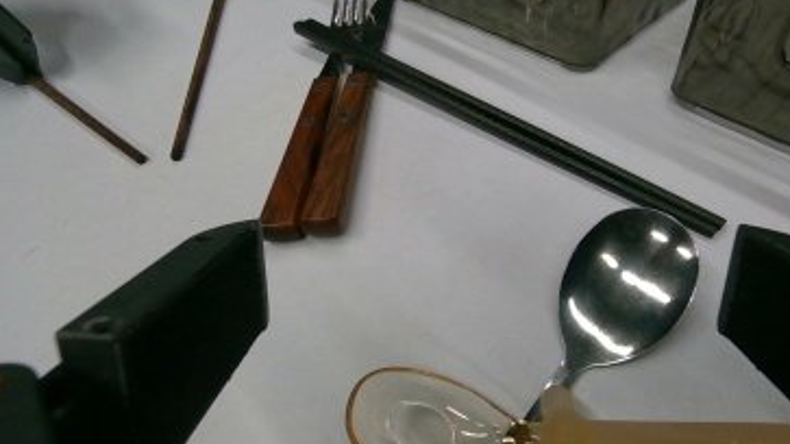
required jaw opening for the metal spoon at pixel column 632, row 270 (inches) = 1.4
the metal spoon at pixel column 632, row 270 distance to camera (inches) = 5.6
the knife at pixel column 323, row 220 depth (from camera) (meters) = 0.171
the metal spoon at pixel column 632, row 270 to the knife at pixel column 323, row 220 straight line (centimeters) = 10.5
